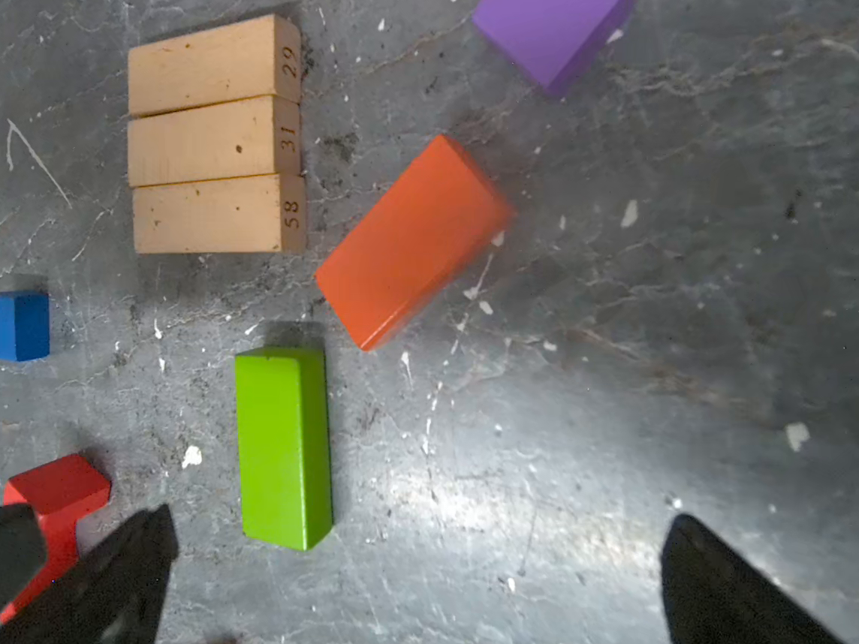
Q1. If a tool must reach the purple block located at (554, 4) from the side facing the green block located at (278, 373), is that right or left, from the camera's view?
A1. left

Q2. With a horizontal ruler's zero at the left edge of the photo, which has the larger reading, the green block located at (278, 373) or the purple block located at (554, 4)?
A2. the purple block

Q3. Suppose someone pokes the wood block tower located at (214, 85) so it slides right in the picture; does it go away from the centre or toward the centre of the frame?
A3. toward the centre

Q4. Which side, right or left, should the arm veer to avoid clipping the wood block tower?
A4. right

